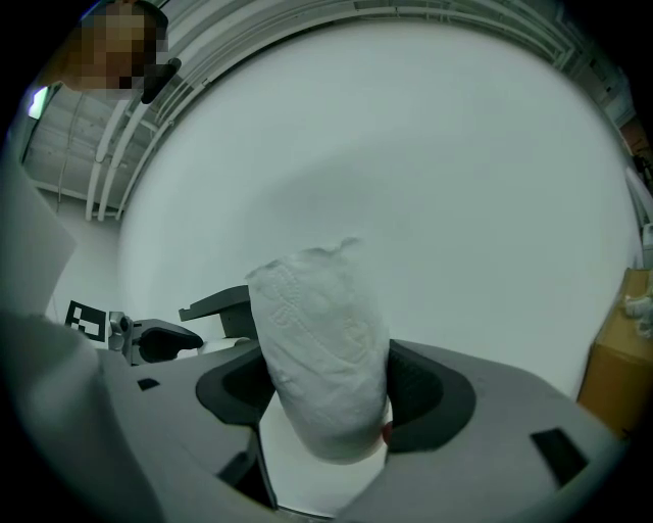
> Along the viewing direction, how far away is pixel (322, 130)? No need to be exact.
Depth: 27 cm.
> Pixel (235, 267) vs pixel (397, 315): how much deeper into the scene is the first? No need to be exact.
Something like 8 cm.
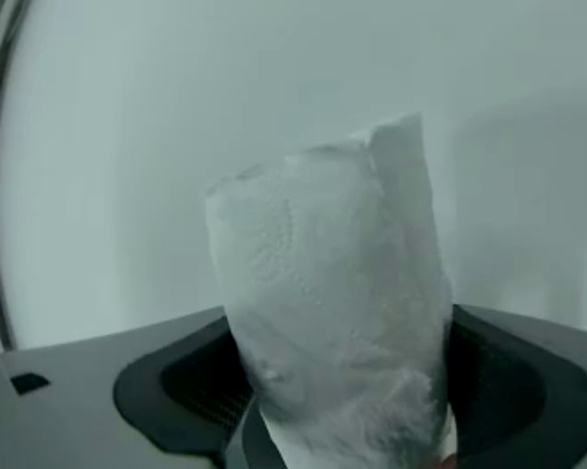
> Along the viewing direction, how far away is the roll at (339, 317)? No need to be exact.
Depth: 8 cm.
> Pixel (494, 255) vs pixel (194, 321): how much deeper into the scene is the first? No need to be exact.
Something like 4 cm.
